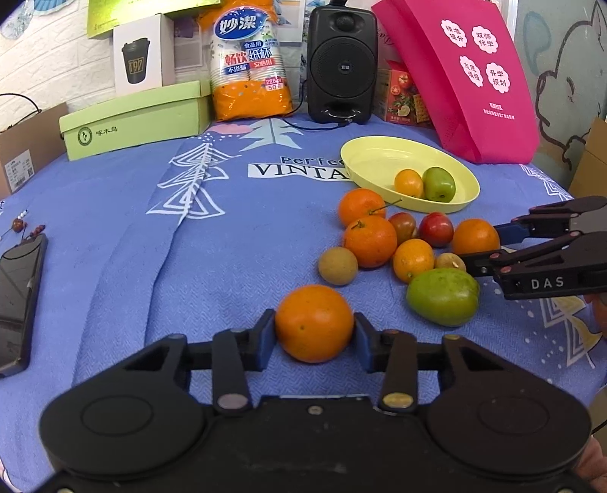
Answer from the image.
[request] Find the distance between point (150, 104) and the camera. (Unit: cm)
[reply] I'd say 35.3 centimetres.
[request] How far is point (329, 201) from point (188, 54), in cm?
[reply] That's roughly 47.6 centimetres.
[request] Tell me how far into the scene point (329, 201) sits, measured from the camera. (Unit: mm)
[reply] Approximately 280 millimetres.
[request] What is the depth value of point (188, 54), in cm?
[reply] The camera is 43.6 centimetres from point (188, 54).
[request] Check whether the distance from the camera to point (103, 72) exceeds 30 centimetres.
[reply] yes
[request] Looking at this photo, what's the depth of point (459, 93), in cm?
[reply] Around 37.6 centimetres.
